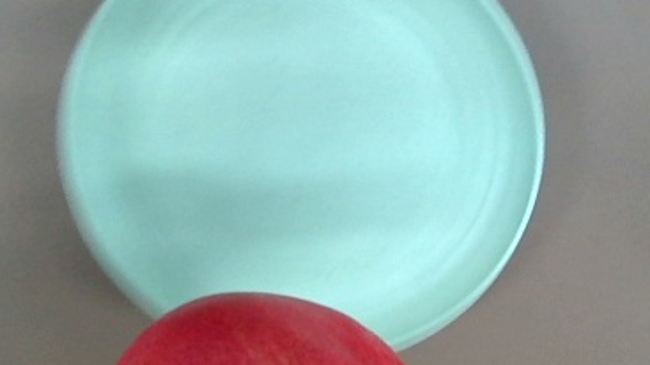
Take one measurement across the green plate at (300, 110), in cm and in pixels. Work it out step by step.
Real span: about 22.3 cm
Opposite edges: (64, 89), (543, 152)
Span in pixels = sqrt((543 - 64)^2 + (152 - 89)^2) = 483 px
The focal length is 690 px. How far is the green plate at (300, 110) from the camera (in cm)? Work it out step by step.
Distance = focal length * real span / span in pixels = 690 * 22.3 / 483 = 31.9 cm
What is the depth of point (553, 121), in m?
0.329
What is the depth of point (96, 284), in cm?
37.6
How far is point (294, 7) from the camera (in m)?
0.311
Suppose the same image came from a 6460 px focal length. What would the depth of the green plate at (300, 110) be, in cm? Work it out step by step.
Distance = focal length * real span / span in pixels = 6460 * 22.3 / 483 = 298.3 cm
